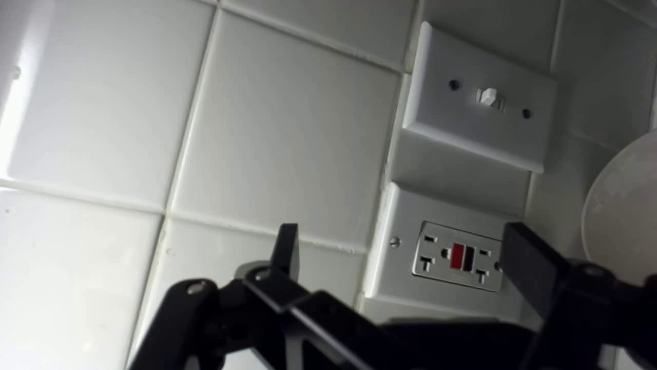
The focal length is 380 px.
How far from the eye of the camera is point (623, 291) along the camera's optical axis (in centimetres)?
11.3

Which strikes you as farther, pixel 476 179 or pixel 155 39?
pixel 476 179

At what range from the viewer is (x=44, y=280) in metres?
0.172

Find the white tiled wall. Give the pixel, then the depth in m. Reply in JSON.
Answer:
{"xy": [287, 133], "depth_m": 0.208}

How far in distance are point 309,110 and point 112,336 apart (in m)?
0.151

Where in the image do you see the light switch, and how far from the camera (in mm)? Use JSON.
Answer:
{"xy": [488, 96], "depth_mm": 236}

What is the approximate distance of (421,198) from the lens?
229 millimetres

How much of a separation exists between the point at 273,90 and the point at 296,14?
0.150 feet

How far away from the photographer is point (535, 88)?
259 mm

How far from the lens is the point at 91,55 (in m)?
0.178

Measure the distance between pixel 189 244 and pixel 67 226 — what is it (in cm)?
5.4

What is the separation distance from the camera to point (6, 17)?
168 millimetres

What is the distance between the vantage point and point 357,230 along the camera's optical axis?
0.221 m

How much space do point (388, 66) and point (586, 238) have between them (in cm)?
19.1

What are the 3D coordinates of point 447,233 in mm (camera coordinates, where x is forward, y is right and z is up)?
(235, 73, -29)

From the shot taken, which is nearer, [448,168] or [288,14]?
[288,14]

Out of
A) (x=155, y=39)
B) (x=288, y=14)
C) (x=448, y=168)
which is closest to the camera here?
(x=155, y=39)

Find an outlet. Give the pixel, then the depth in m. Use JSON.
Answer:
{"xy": [456, 257], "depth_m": 0.236}

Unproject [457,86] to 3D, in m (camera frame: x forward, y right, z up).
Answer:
(0.237, 0.080, 0.063)

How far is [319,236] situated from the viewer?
0.699 feet
